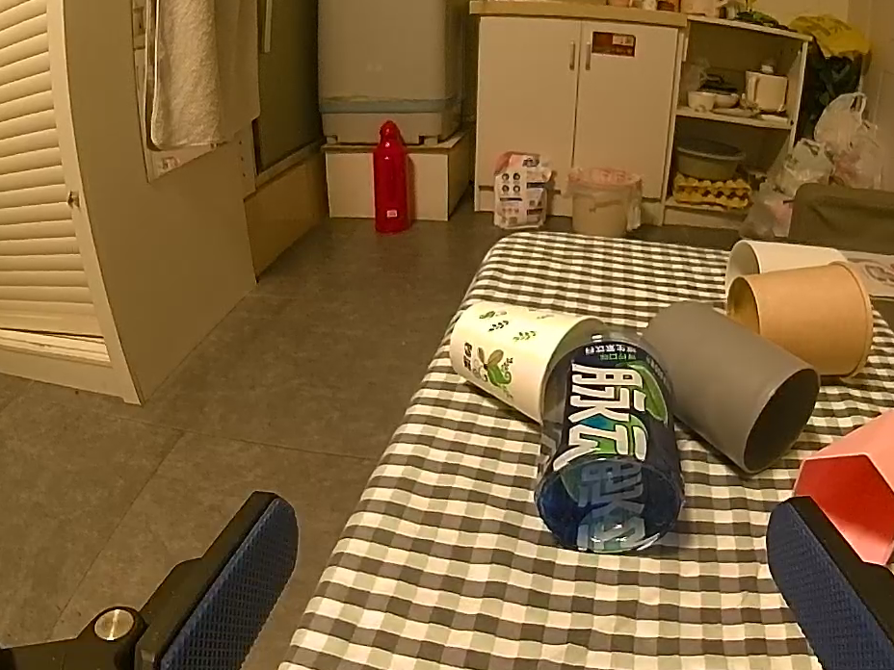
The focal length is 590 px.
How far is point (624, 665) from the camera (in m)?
0.218
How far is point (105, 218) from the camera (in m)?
0.946
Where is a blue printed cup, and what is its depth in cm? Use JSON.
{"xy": [611, 446], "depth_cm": 24.5}
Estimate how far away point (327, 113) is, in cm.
194.6
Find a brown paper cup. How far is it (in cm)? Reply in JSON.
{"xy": [803, 306], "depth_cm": 37.5}
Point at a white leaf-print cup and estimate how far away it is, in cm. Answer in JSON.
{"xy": [510, 354], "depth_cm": 33.6}
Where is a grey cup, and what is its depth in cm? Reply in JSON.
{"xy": [736, 383], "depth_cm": 30.7}
